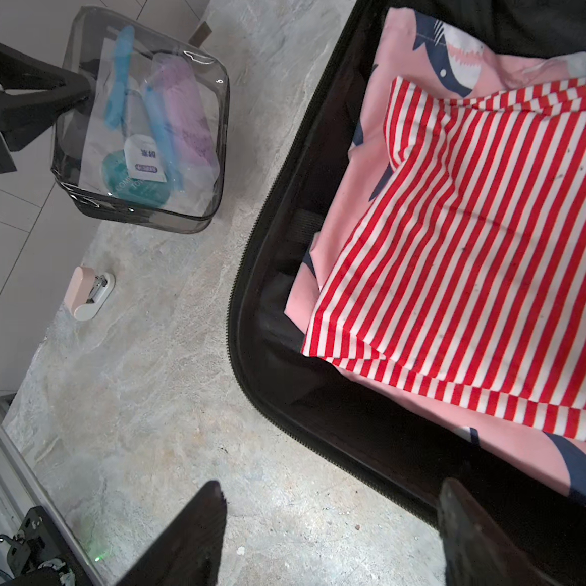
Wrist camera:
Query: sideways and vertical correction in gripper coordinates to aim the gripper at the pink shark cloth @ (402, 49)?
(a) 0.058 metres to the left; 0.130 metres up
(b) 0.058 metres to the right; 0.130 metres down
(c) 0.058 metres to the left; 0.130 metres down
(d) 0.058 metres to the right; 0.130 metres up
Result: d
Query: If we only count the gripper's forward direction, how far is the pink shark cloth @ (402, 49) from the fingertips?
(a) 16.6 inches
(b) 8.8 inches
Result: b
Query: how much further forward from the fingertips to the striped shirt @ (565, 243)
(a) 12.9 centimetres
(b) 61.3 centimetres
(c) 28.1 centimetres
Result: a
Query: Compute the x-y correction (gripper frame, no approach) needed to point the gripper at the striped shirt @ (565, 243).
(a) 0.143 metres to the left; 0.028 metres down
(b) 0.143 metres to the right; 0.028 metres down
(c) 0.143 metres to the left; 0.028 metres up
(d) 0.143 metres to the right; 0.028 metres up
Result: d
